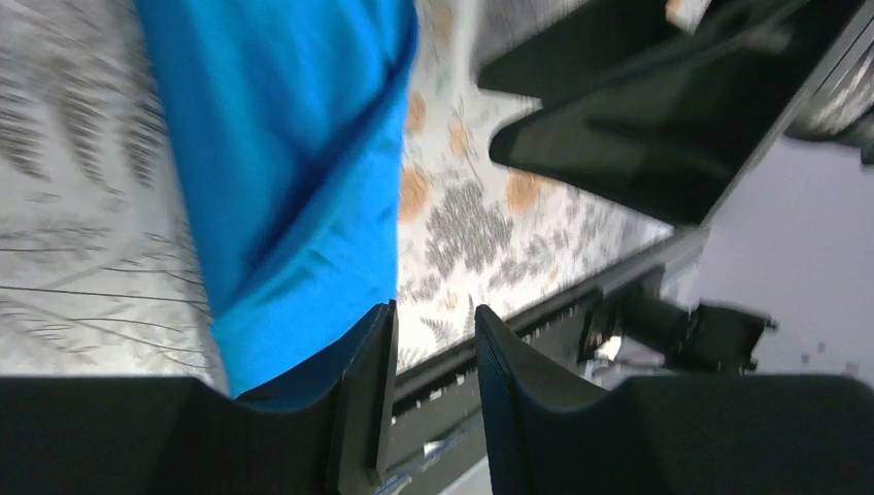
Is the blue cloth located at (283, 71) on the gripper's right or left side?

Left

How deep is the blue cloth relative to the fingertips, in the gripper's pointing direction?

Approx. 0.053 meters

